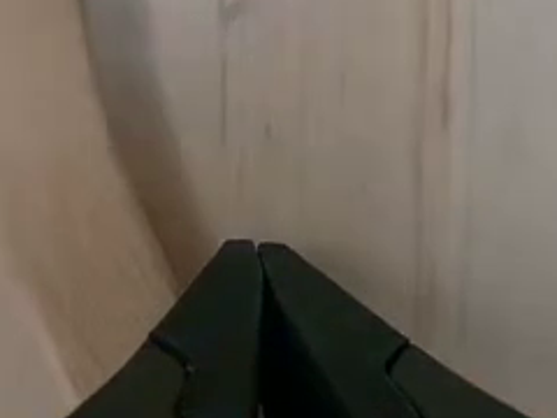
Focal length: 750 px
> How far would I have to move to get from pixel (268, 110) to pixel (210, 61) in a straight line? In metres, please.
0.013
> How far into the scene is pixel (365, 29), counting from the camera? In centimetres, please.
12.8
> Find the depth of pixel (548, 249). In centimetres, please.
13.4
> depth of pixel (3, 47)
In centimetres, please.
12.3
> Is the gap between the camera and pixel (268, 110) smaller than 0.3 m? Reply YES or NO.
YES
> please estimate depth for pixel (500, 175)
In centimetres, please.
13.2
